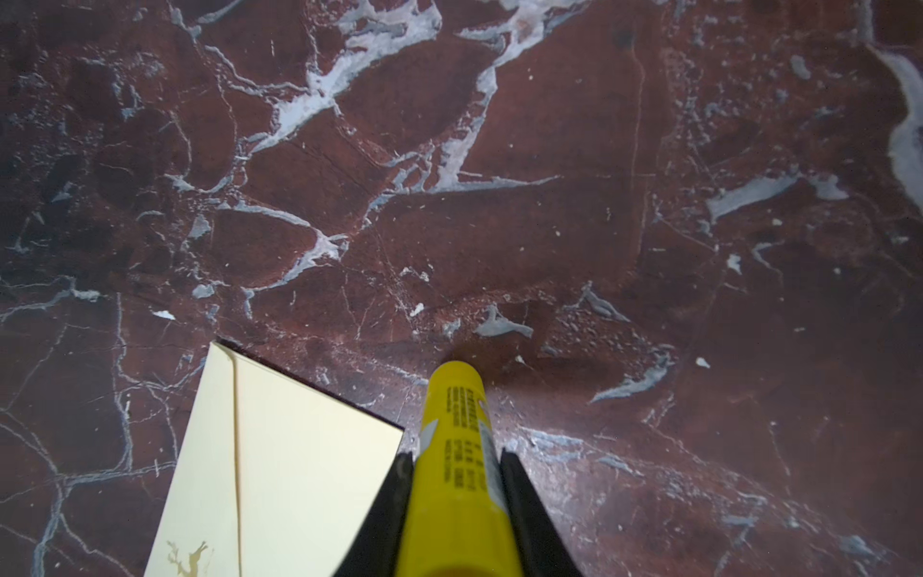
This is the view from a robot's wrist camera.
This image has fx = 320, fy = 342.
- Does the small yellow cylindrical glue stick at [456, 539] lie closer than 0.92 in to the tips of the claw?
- nope
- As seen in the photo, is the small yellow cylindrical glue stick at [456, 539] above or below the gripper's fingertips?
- below
